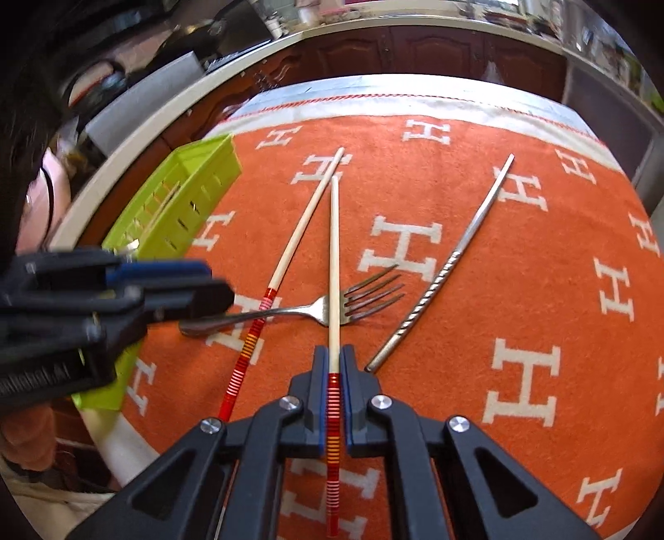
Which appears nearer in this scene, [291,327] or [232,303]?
[232,303]

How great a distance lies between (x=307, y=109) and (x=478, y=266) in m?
0.311

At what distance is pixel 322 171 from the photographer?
8.25 inches

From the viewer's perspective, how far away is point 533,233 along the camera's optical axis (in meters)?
0.133

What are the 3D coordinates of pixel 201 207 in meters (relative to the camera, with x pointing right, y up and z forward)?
(-0.125, 0.075, 0.211)

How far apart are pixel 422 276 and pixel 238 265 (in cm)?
12.9

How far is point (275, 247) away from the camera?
180mm

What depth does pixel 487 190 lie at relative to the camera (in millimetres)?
159

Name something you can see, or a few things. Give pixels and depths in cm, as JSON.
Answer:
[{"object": "twisted metal chopstick", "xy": [465, 239], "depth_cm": 14.1}, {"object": "fork", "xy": [306, 309], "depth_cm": 14.7}]

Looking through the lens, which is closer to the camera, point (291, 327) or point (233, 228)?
point (291, 327)

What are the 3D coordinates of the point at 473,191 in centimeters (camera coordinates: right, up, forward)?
(10.6, 7.1, 16.1)

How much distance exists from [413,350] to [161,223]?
0.679ft

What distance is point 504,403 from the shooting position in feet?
0.317

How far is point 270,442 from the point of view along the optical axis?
2.39 inches

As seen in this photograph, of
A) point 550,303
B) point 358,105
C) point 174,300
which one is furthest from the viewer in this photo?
point 358,105

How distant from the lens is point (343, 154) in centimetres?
21.5

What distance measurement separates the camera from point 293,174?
219 mm

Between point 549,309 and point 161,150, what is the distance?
61.2 cm
